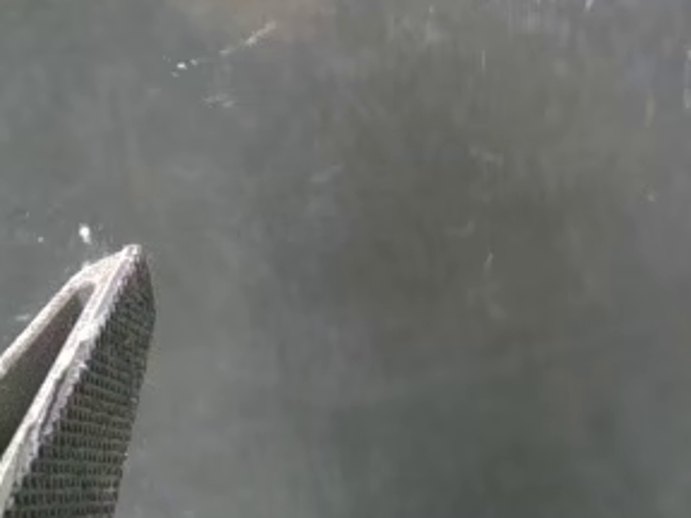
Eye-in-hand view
From the camera's viewpoint, the farther of point 301,135 and point 526,488 is point 301,135.
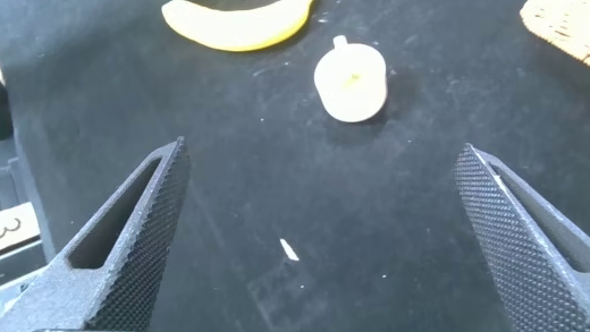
From the camera's viewpoint, the farther of point 454,262 and point 344,197 is point 344,197.
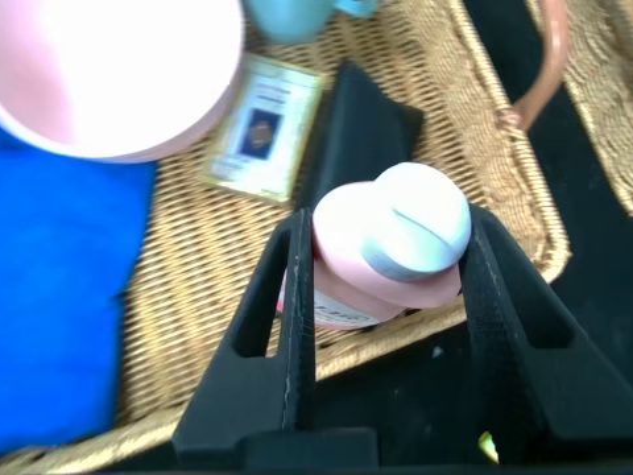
From the camera's viewpoint, the farther of point 210,451 and point 616,186 is point 616,186.
